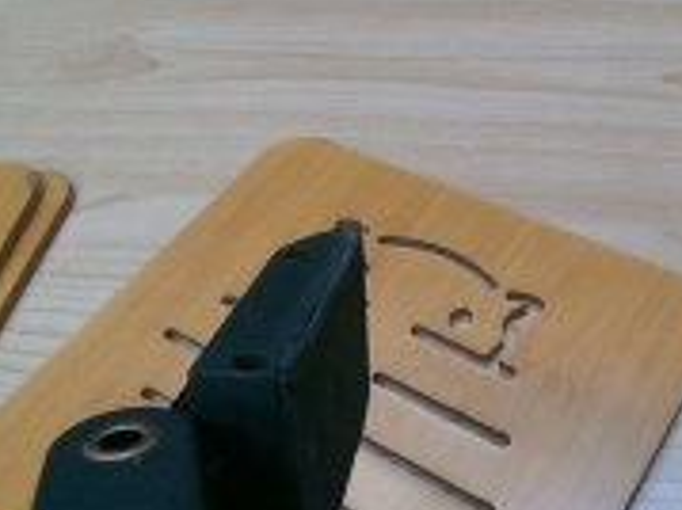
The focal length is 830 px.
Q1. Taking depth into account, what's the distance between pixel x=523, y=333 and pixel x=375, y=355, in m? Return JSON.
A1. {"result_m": 0.04}

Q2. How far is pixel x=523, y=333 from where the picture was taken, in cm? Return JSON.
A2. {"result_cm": 19}

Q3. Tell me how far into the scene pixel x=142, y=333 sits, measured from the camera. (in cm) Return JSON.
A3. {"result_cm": 22}

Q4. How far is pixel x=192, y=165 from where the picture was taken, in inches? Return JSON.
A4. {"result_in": 10}

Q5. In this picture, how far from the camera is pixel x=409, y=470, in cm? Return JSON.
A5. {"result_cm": 18}

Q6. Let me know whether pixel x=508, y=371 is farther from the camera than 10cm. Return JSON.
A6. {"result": true}

